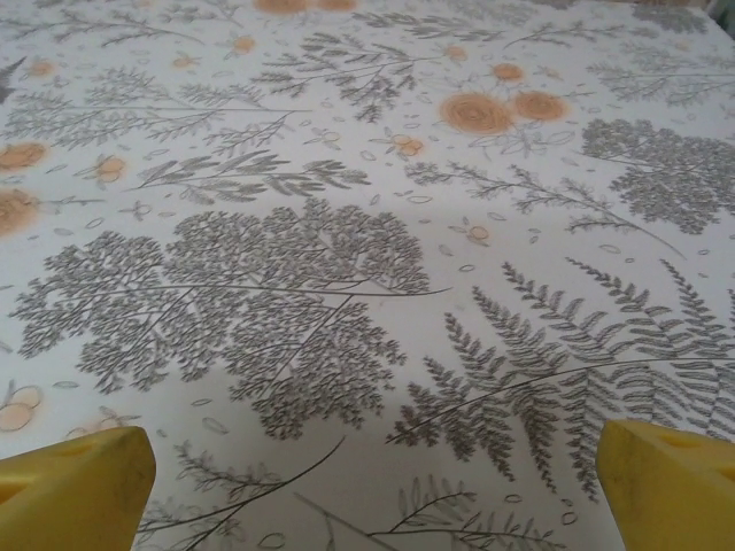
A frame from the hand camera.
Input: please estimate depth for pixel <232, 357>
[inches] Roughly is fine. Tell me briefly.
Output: In camera coordinates, pixel <232, 357> has a depth of 6 inches.
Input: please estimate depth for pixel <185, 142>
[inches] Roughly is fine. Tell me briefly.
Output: In camera coordinates, pixel <185, 142> has a depth of 9 inches.
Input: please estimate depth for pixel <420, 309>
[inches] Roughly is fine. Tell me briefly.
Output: In camera coordinates, pixel <420, 309> has a depth of 7 inches.
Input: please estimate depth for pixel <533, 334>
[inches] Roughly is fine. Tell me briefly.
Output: In camera coordinates, pixel <533, 334> has a depth of 7 inches.
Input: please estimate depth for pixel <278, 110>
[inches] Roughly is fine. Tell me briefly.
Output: In camera coordinates, pixel <278, 110> has a depth of 10 inches.
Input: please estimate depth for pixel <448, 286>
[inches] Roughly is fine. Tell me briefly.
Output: In camera coordinates, pixel <448, 286> has a depth of 7 inches.
